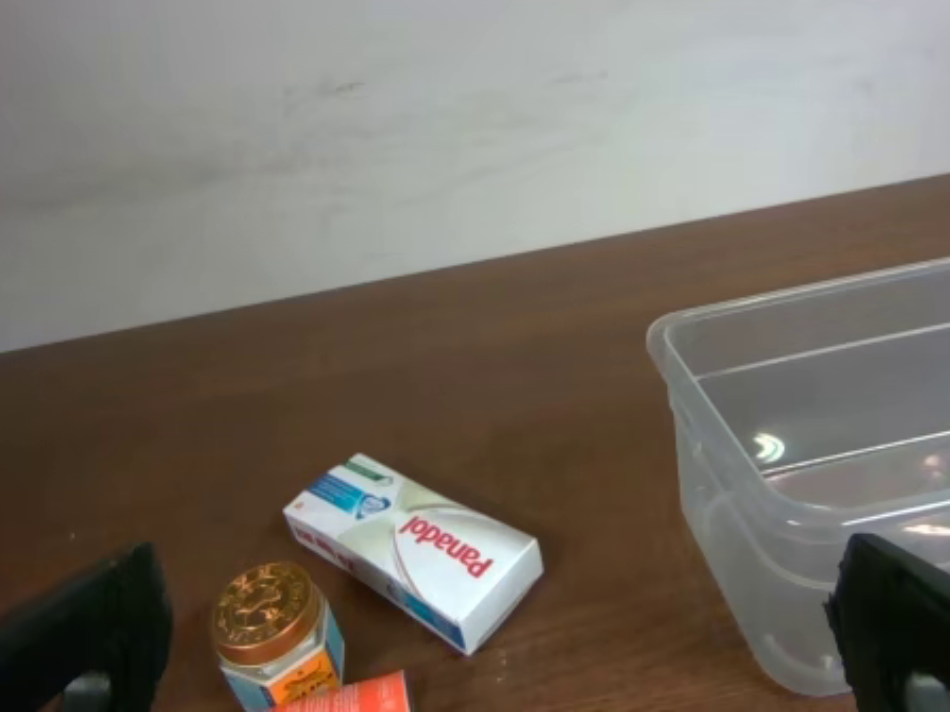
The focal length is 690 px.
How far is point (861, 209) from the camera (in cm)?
61.3
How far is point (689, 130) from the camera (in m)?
0.600
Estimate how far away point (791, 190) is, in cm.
63.9
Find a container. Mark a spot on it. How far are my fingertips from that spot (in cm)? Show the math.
Where the fingertips would meet: at (501, 576), depth ≈ 9.5 cm
Container: at (277, 634), depth ≈ 23.9 cm
Forward = object depth - fingertip depth = 23.9 - 9.5 = 14.4 cm
Right of the fingertips ≈ -7.9 cm
Down from the fingertips ≈ 7.2 cm
Total distance = √(forward² + right² + down²) = √(14.4² + (-7.9)² + 7.2²) = 17.9 cm
